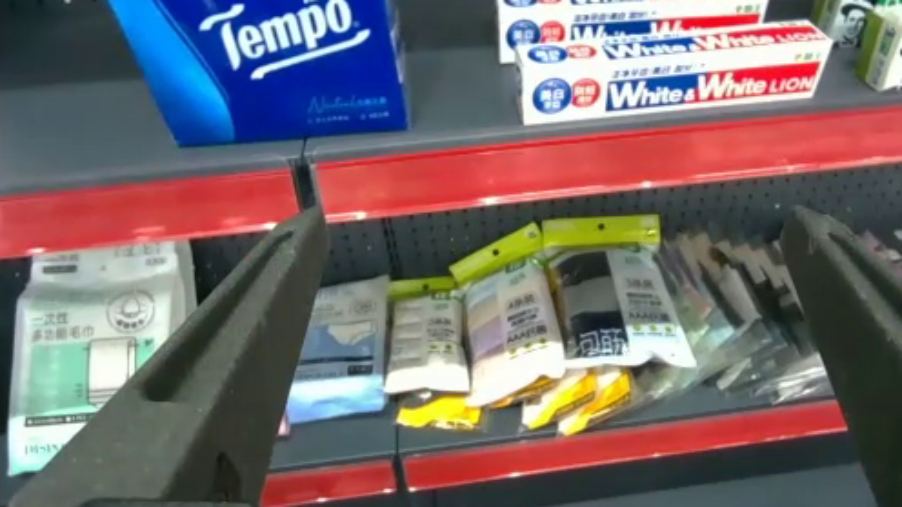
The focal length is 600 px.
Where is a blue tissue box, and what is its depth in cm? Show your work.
Location: (251, 22)
Edge pixels: (126, 34), (391, 16)
Size in pixels = √((391 - 126)² + (34 - 16)²) = 266 px
Actual size ≈ 15.9 cm
Depth = focal length · actual size / size in pixels = 600 · 15.9 / 266 = 35.9 cm
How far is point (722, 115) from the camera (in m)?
0.406
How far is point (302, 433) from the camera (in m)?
0.706
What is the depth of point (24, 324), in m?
0.692
